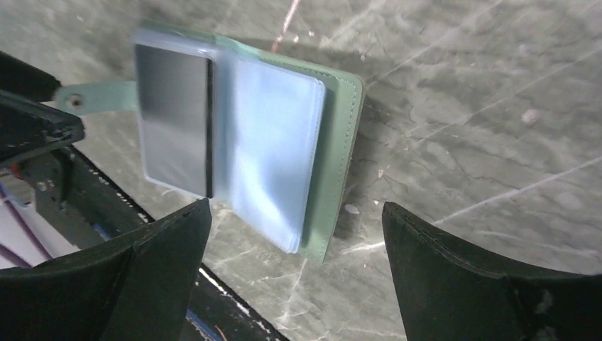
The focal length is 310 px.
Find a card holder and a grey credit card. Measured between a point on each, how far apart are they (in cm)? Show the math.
Card holder: pixel (228, 123), depth ≈ 17.5 cm
Grey credit card: pixel (174, 72), depth ≈ 16.9 cm
Gap across the image ≈ 4.0 cm
Depth gap = 17.5 − 16.9 = 0.6 cm
Straight-line distance = √(gap across the image² + depth gap²) = √(4.0² + 0.6²) = 4.0 cm
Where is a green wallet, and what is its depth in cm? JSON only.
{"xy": [111, 96], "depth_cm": 20.6}
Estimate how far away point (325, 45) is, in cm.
15.2
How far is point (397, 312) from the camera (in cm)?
19.0
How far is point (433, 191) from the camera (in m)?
0.15
